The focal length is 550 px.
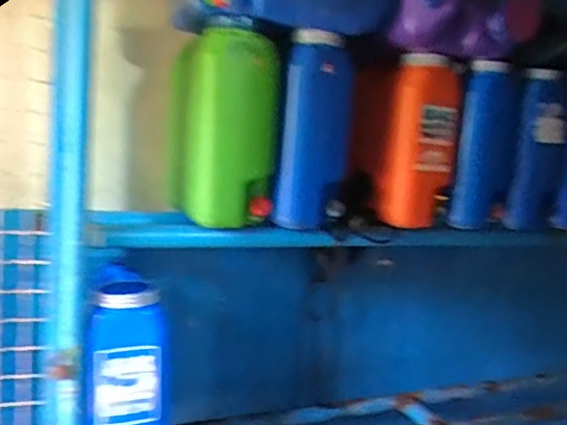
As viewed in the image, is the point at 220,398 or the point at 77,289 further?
the point at 220,398

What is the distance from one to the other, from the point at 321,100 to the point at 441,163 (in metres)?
0.331

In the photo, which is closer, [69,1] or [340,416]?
[69,1]

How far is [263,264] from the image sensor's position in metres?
1.452

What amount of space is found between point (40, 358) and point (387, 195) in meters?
0.825

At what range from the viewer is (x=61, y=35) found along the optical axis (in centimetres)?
99.6

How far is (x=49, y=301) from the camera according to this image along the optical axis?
39.96 inches

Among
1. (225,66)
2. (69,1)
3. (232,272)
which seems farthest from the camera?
(232,272)

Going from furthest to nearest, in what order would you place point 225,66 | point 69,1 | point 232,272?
point 232,272 > point 225,66 > point 69,1

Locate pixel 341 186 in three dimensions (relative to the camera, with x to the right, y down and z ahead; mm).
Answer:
(130, -59, 1237)

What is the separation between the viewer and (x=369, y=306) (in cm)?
168.3

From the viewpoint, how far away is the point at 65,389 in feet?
3.425

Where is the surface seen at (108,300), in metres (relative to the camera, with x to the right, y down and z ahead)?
(-0.339, 0.170, 1.065)

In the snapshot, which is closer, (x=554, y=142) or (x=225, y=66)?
(x=225, y=66)

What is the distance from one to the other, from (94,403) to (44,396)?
0.093m

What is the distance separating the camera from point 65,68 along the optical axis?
1.005 metres

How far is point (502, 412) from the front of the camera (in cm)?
173.8

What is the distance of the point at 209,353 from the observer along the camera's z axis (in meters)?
1.518

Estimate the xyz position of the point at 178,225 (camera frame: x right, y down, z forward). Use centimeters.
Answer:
(-22.2, 2.8, 116.7)

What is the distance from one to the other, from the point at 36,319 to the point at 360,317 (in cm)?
99.7

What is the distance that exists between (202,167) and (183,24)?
12.46 inches

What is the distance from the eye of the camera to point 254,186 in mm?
1152

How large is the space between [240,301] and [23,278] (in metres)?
0.614
